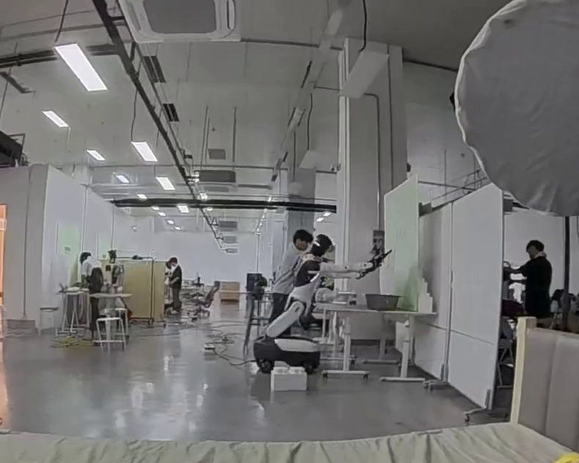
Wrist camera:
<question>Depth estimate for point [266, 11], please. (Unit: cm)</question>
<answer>582.4 centimeters</answer>
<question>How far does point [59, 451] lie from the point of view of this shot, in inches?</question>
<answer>35.6 inches</answer>
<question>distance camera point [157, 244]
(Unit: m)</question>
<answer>7.202 meters</answer>
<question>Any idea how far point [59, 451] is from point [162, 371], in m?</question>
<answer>3.397 meters</answer>
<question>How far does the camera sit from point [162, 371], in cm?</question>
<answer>410.4 centimeters</answer>
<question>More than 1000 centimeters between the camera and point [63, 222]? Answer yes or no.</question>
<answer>no</answer>
